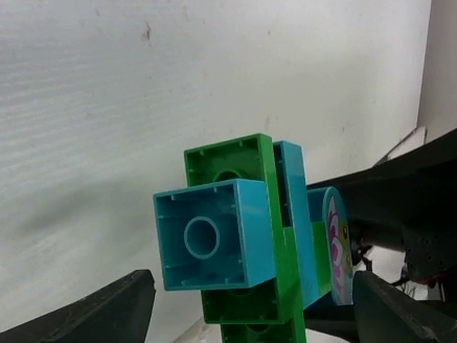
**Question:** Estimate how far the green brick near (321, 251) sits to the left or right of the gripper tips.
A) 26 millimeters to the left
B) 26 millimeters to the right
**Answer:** B

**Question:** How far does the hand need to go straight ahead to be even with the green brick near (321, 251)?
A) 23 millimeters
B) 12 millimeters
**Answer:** A

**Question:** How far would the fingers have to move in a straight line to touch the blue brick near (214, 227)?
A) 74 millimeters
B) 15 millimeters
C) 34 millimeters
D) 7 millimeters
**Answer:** C

